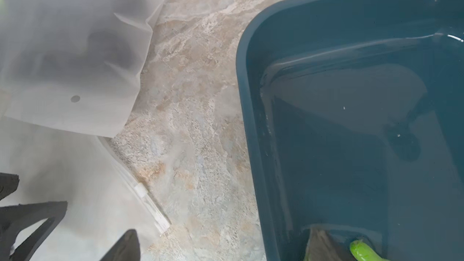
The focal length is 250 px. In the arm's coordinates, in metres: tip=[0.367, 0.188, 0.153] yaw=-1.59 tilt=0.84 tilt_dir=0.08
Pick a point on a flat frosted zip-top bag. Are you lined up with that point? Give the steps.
Flat frosted zip-top bag: pixel (95, 190)
Spot straight below the gripper: (241, 218)
Error right in the image ≈ -0.140 m
Error up in the image ≈ 0.020 m
Image right, in the arm's axes = (cos(yaw), sin(yaw)) = (cos(-1.59), sin(-1.59)) = (-0.019, -1.000)
Image up, in the arm's axes = (-sin(yaw), cos(yaw)) = (1.000, -0.019)
Move = error right × image right + error up × image up = -0.140 × (-0.019, -1.000) + 0.020 × (1.000, -0.019) = (0.023, 0.140) m
Target = tip + move = (0.367, 0.188) + (0.023, 0.140) = (0.390, 0.328) m
Distance to move = √(0.023² + 0.140²) = 0.142 m
Lined up (within 0.02 m)? 0.142 ≥ 0.02, so no
